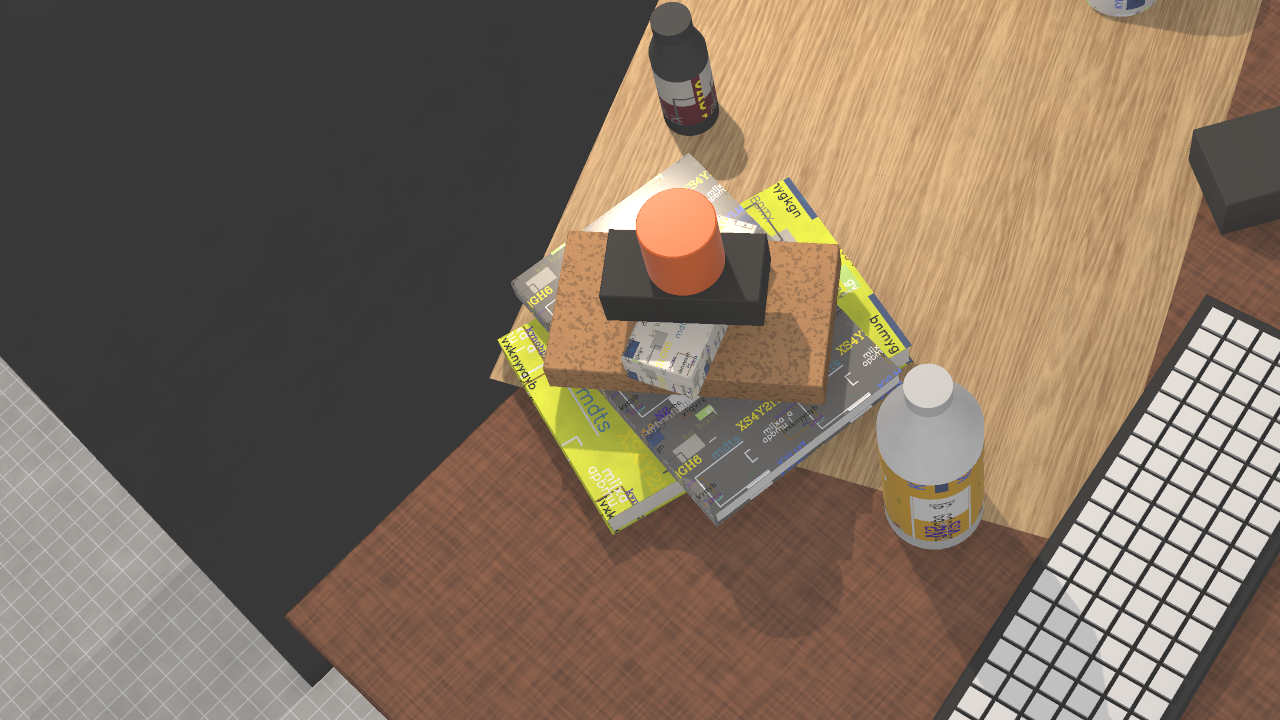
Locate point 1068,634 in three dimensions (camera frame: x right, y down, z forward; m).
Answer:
(0.279, 0.178, 1.306)

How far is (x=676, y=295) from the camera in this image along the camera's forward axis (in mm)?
1317

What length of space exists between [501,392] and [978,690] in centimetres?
92.5

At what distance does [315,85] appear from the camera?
159.2 cm

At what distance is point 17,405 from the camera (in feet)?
7.997

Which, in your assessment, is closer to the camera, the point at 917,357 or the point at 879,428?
the point at 879,428

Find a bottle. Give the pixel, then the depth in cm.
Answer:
[682,71], 146.9 cm

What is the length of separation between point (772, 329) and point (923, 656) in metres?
0.241

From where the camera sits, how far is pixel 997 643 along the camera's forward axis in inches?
51.48

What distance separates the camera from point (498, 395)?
2128 mm

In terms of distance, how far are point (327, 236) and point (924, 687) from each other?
690mm

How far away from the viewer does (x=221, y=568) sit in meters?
1.922

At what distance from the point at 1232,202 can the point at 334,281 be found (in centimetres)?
78.0

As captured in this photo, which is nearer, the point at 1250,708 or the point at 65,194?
the point at 1250,708

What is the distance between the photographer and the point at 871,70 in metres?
1.546

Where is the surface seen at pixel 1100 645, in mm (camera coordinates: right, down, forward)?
(298, 185, 1300)

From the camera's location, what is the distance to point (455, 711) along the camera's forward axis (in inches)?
53.53
